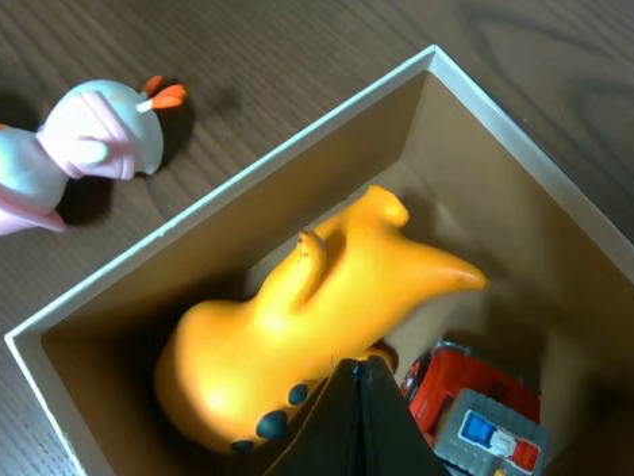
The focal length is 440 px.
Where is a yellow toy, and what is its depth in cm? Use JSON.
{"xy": [252, 353], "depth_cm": 17.5}
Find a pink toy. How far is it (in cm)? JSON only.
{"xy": [99, 138], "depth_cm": 21.9}
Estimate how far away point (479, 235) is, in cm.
24.8
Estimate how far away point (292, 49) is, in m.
0.294
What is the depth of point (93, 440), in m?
0.132
